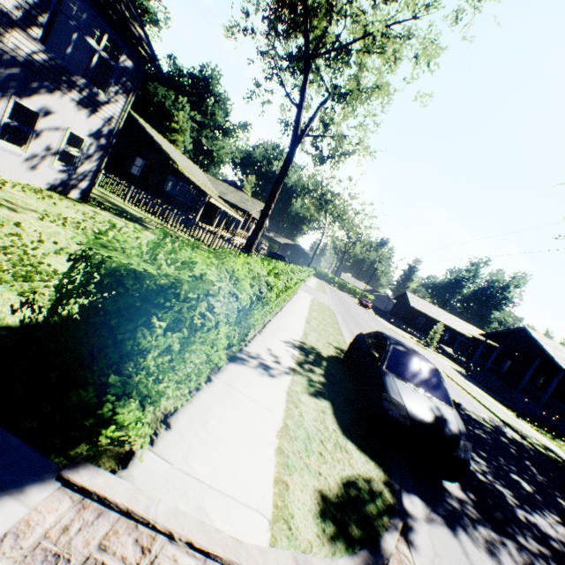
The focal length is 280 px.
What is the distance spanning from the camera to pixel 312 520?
276 cm

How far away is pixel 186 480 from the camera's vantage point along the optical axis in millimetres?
2500

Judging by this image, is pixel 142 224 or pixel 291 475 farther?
pixel 142 224

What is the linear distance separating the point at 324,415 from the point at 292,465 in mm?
1704

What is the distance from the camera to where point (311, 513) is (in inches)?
111

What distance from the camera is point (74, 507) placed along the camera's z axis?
1981 millimetres

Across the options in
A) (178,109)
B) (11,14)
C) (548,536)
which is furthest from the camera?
(178,109)

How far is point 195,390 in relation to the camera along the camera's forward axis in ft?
12.3

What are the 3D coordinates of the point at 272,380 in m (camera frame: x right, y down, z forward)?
(-0.19, 1.80, 5.21)

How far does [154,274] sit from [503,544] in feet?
20.1

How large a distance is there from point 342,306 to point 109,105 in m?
25.1

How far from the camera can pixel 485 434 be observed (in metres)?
9.80

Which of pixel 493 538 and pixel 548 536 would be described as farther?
pixel 548 536

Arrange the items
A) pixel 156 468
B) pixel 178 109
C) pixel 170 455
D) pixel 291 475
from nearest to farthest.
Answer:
pixel 156 468 → pixel 170 455 → pixel 291 475 → pixel 178 109

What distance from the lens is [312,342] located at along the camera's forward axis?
9.28 m

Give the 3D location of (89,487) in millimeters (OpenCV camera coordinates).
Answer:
(-1418, 1508, 2076)

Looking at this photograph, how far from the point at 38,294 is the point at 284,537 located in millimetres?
4523

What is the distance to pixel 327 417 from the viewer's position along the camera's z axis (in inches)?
194

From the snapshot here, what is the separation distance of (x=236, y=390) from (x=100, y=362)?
8.05 ft

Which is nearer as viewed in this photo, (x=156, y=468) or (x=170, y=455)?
(x=156, y=468)

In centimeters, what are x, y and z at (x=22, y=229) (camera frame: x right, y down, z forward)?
(-564, -114, 613)

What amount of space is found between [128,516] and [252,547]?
0.98 metres

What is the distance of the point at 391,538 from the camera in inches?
120
